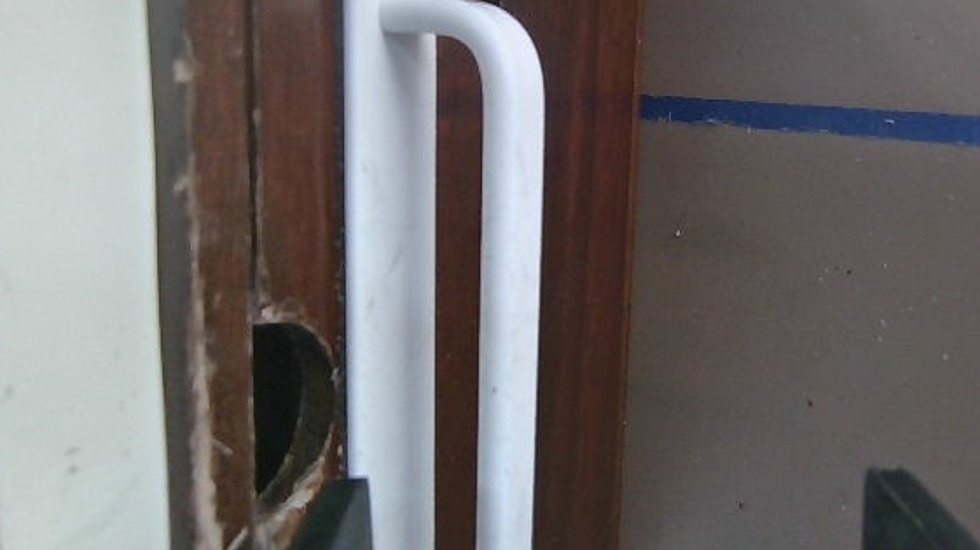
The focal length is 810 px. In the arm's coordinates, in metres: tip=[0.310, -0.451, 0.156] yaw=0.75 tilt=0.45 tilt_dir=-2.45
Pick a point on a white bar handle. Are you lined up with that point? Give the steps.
White bar handle: pixel (509, 299)
Spot straight below the gripper: (771, 319)
Offset right in the image: about -0.018 m
Offset up in the image: about 0.038 m
Image right, in the arm's axes = (cos(yaw), sin(yaw)) = (cos(0.75), sin(0.75)) = (0.732, 0.682)
Image up, in the arm's axes = (-sin(yaw), cos(yaw)) = (-0.682, 0.732)
Move = offset right * image right + offset up * image up = -0.018 * (0.732, 0.682) + 0.038 * (-0.682, 0.732) = (-0.039, 0.016) m
New position = tip + move = (0.310, -0.451) + (-0.039, 0.016) = (0.271, -0.435) m
Length of the move = sqrt((-0.039)^2 + 0.016^2) = 0.042 m
Lined up (within 0.02 m)? 0.042 >= 0.02, so no
